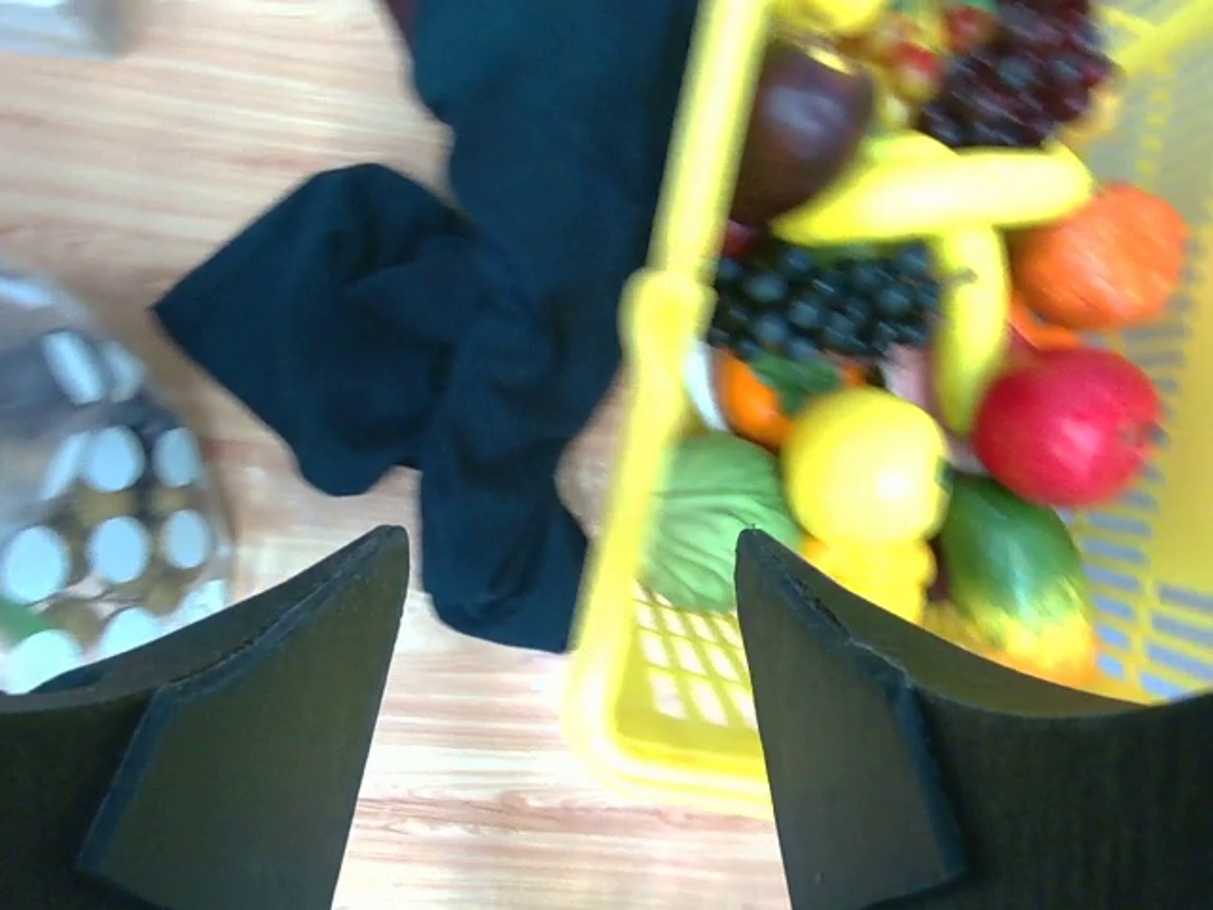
**Question:** What's the depth of the red apple @ <1068, 421> in this frame? Write numbers in words.
**Answer:** Thirty-three centimetres.

**Question:** What's the depth of the yellow lemon @ <865, 454> in this frame? Write numbers in words.
**Answer:** Thirty-four centimetres.

**Question:** What's the depth of the banana @ <899, 198> in this frame? Write numbers in words.
**Answer:** Thirty-five centimetres.

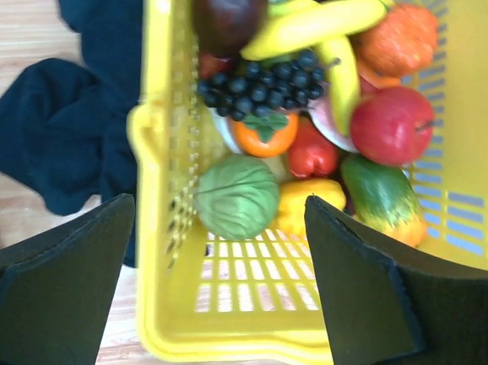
**Question:** What's the depth of the banana @ <288, 34> in this frame? Write numbers in words.
**Answer:** Thirty-two centimetres.

**Question:** What's the depth of the red apple @ <391, 128> in this frame? Write numbers in words.
**Answer:** Thirty-one centimetres.

**Question:** What's the depth of the orange knobbly fruit @ <398, 46> in this frame? Write numbers in words.
**Answer:** Thirty-four centimetres.

